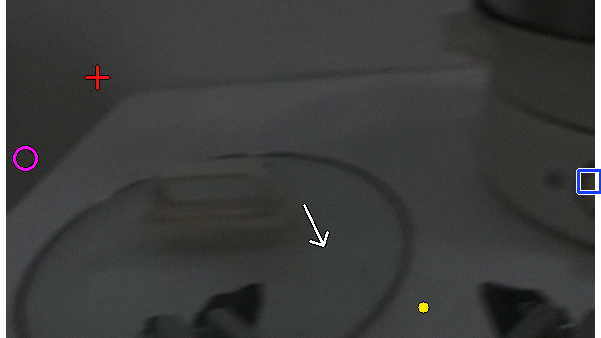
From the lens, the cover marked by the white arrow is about 41 cm away.
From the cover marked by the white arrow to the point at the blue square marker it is 19 cm.
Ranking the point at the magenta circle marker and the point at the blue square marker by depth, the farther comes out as the point at the magenta circle marker.
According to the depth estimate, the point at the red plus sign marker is 78 cm from the camera.
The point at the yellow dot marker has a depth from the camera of 34 cm.
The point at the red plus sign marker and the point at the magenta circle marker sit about 18 cm from each other.
